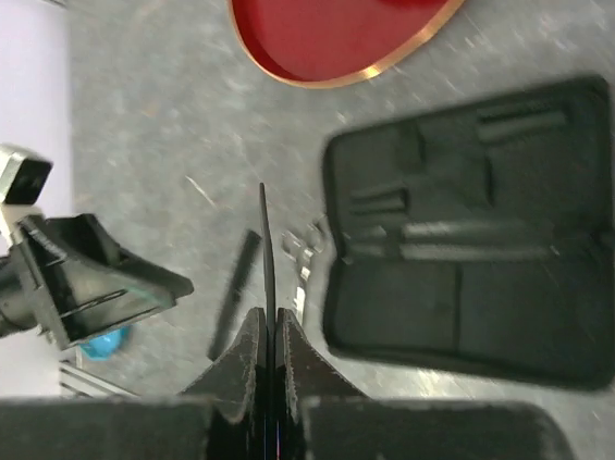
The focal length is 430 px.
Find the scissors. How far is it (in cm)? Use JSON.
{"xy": [298, 248], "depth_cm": 45.9}
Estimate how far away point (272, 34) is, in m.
0.460
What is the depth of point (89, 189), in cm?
75.1
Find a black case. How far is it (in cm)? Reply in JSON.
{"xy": [470, 210], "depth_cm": 33.9}
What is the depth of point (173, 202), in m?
0.597
